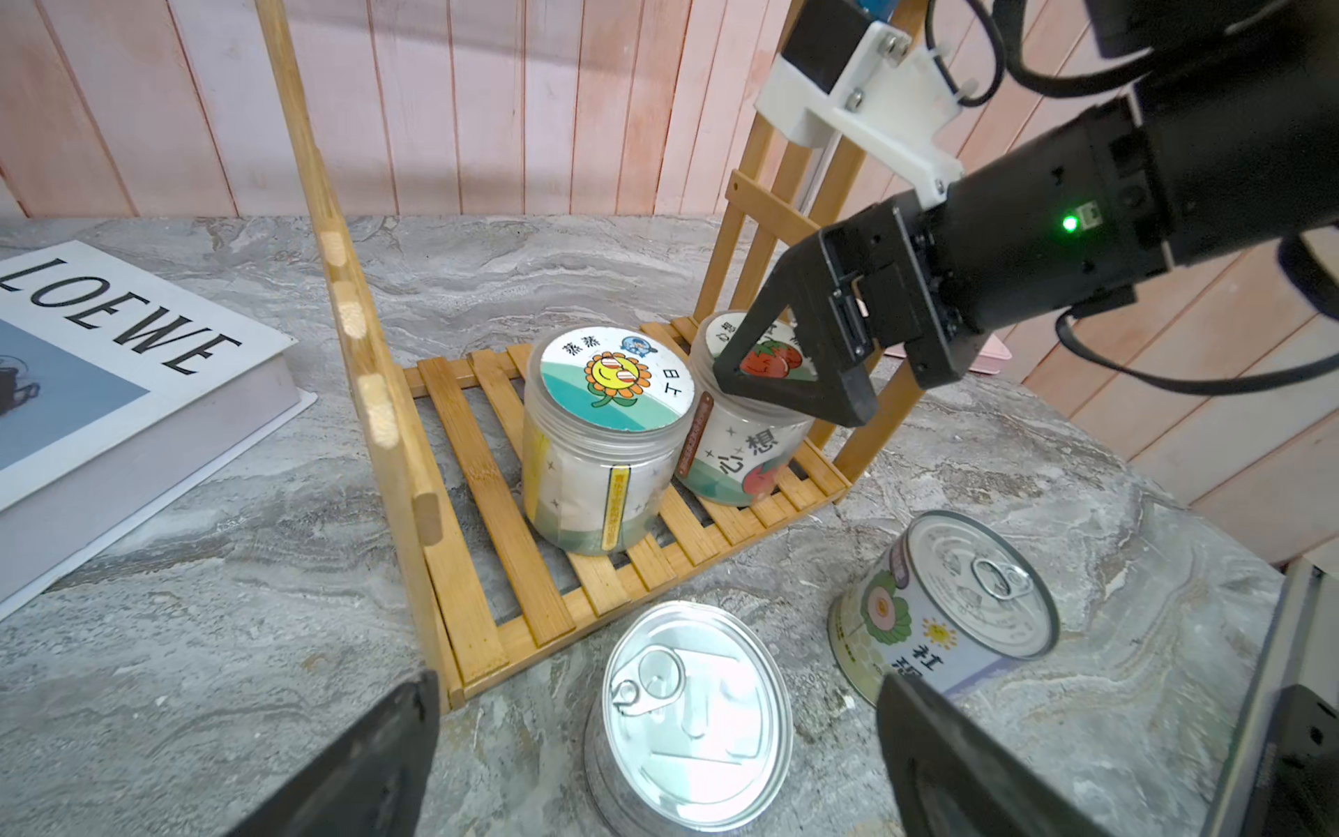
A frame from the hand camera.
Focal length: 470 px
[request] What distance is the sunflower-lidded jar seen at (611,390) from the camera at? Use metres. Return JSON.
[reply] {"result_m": 0.208}
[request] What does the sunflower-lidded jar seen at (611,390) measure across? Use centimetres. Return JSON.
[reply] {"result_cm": 7.1}
